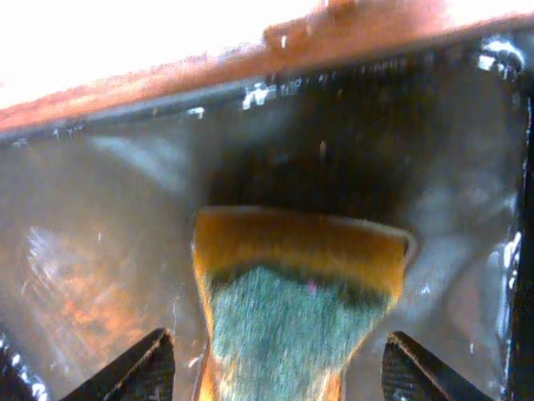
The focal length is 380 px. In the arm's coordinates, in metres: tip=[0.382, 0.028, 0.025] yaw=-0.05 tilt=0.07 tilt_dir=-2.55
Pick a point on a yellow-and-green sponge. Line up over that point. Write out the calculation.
Yellow-and-green sponge: at (298, 306)
Going straight down, the gripper lands at: (275, 351)
Offset right in the picture ≈ 0.005 m
Offset up in the picture ≈ 0.012 m
Picture right, in the arm's axes = (cos(yaw), sin(yaw)) = (cos(-0.05), sin(-0.05)) = (0.999, -0.050)
Picture up, in the arm's axes = (-sin(yaw), cos(yaw)) = (0.050, 0.999)
Move = offset right × picture right + offset up × picture up = 0.005 × (0.999, -0.050) + 0.012 × (0.050, 0.999) = (0.006, 0.012) m
New position = tip + move = (0.382, 0.028) + (0.006, 0.012) = (0.388, 0.040) m
Length of the move = √(0.006² + 0.012²) = 0.013 m
Lined up before the move (within 0.02 m)? 0.013 < 0.02, so yes
